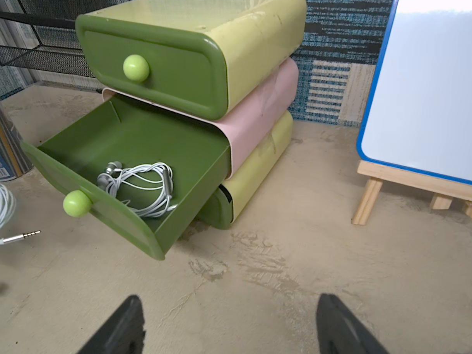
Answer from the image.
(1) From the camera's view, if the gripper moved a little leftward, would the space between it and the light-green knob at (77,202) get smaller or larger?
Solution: smaller
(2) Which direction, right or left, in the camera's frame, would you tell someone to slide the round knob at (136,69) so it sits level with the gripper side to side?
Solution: right
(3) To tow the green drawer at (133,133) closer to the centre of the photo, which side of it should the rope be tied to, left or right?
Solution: right
